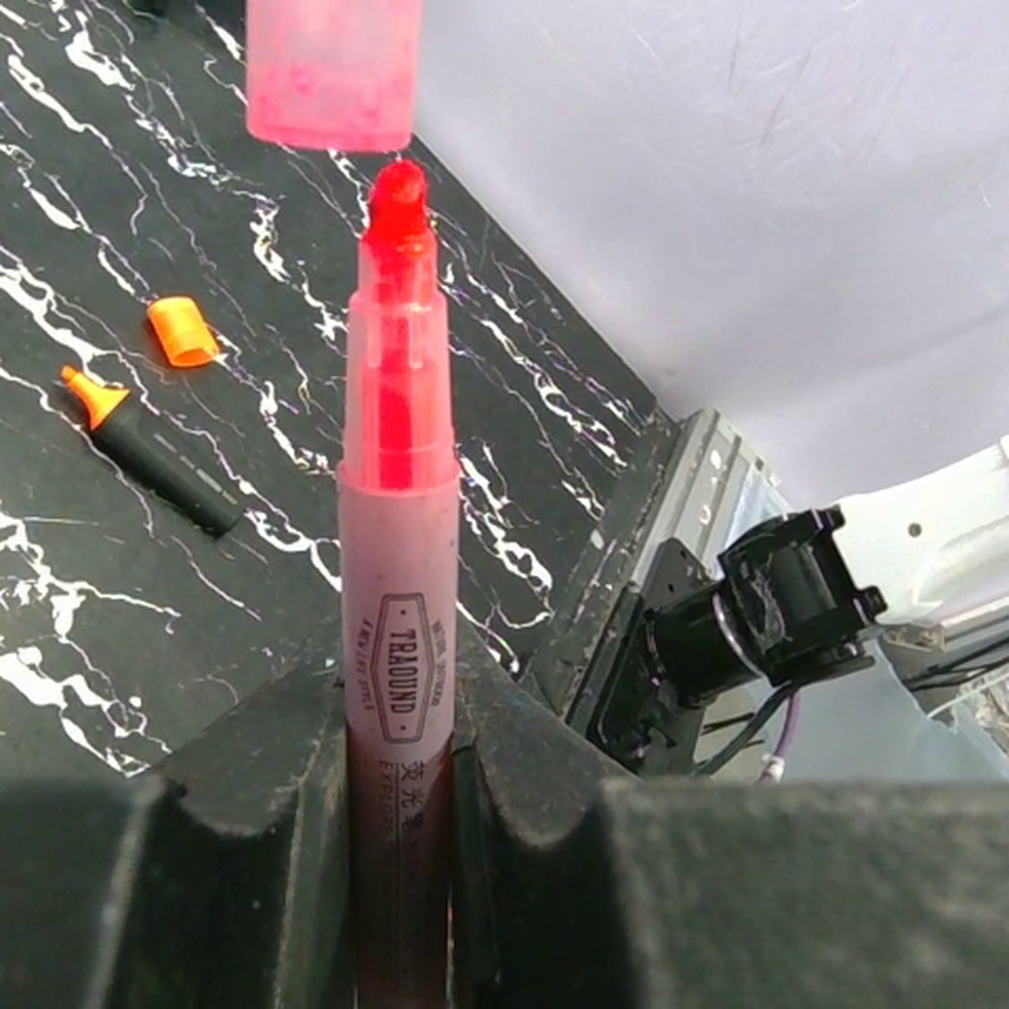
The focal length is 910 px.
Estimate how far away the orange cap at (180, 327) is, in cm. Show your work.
Physical span ≈ 3.6 cm
Opposite edges: (166, 299), (199, 364)
Apparent span = √((199 - 166)² + (364 - 299)²) = 73 px
Depth = focal length · physical span / apparent span = 910 · 3.6 / 73 = 44.9 cm
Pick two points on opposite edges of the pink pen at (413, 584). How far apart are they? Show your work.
Physical span ≈ 1.1 cm
Opposite edges: (343, 584), (455, 584)
Apparent span = 455 - 343 = 112 px
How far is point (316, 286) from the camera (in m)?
0.544
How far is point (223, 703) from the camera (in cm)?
37.7
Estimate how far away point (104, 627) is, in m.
0.361
